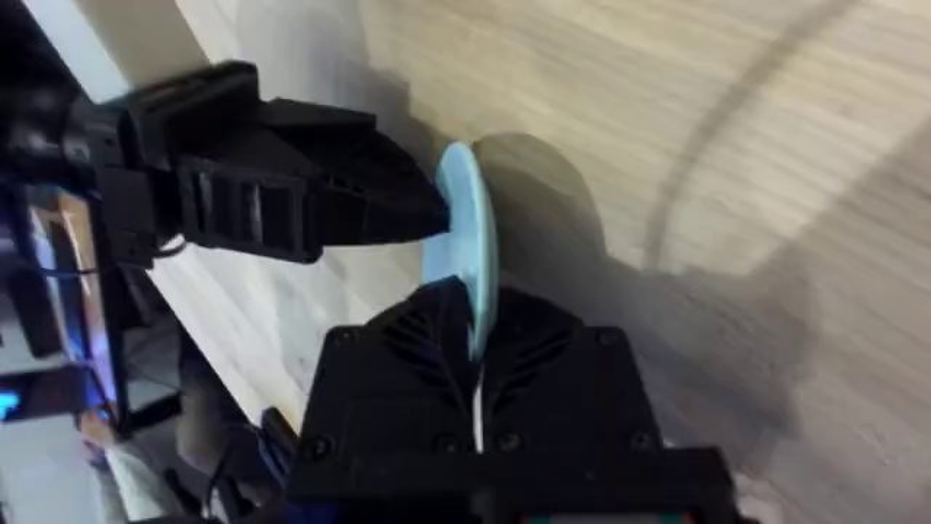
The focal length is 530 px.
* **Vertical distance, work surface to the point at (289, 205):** 3.1 in
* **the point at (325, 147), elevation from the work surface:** 1.7 in
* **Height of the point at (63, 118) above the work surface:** 4.9 in
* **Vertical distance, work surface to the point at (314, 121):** 1.7 in
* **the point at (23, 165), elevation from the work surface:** 5.5 in
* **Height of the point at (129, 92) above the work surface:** 4.3 in
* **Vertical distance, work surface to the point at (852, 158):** 0.0 in
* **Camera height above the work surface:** 6.8 in
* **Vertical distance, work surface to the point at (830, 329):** 0.0 in
